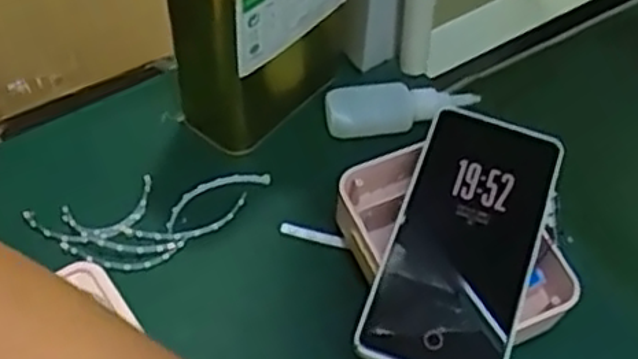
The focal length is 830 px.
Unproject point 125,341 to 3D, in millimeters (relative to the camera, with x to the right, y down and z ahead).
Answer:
(-72, 61, 309)

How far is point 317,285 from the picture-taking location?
1.712 ft

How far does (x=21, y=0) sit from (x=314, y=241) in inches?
32.25

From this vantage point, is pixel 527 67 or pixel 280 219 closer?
pixel 280 219

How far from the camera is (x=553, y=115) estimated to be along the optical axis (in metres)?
0.753

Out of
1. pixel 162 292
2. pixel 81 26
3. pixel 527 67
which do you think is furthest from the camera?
pixel 81 26

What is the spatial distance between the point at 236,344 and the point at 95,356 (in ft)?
0.720

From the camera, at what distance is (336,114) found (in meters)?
0.563

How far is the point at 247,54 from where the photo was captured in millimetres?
496

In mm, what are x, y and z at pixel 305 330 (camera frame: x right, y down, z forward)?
(-9, 95, 518)

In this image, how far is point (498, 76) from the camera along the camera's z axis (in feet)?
2.447

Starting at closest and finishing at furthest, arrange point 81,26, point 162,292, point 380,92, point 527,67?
point 162,292, point 380,92, point 527,67, point 81,26

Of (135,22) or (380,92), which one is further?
(135,22)

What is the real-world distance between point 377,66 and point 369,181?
0.442 feet

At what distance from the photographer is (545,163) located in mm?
487

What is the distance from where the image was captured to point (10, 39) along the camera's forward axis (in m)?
1.185

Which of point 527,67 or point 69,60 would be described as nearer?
point 527,67

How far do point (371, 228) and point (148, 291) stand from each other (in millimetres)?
142

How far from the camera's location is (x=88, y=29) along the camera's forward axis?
1.201 meters

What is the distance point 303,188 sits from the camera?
1.787 ft

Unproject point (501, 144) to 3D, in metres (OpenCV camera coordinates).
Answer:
(0.107, -0.021, 0.491)

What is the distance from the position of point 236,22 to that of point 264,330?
0.189m

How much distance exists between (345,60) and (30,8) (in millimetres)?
728
